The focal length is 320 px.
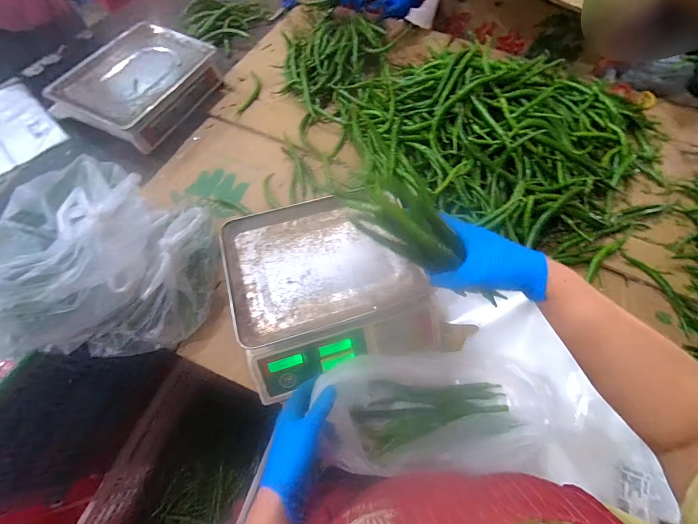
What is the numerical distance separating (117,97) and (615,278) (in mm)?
1178

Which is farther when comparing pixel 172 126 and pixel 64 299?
pixel 172 126

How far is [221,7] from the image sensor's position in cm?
98.0

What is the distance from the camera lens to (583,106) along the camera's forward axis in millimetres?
864

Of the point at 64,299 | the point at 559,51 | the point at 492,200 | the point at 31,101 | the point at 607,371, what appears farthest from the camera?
the point at 559,51

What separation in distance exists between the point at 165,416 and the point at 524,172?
1333 millimetres

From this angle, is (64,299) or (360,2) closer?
(64,299)

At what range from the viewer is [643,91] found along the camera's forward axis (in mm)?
917

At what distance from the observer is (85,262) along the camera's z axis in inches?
17.50

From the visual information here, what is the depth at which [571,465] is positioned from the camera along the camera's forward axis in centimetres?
52.3

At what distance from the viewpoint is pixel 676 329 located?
62.3cm

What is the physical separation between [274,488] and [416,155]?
27.07 inches

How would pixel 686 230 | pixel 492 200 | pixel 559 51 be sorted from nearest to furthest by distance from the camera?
1. pixel 492 200
2. pixel 686 230
3. pixel 559 51

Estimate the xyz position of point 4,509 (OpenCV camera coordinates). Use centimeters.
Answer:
(-77.1, 55.3, 71.2)

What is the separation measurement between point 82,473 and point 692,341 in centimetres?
148.2

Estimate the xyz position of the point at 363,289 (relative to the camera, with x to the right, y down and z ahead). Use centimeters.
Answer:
(2.3, 4.6, 52.6)

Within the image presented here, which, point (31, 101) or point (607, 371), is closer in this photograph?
point (607, 371)

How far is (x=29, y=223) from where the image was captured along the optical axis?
463 mm

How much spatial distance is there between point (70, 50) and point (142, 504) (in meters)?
1.439

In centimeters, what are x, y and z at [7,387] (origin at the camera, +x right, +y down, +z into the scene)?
(-64.0, 23.5, 59.6)

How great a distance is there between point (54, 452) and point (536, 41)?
180.1 centimetres

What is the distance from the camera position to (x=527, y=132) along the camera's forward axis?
668mm

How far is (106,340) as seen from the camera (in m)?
0.533
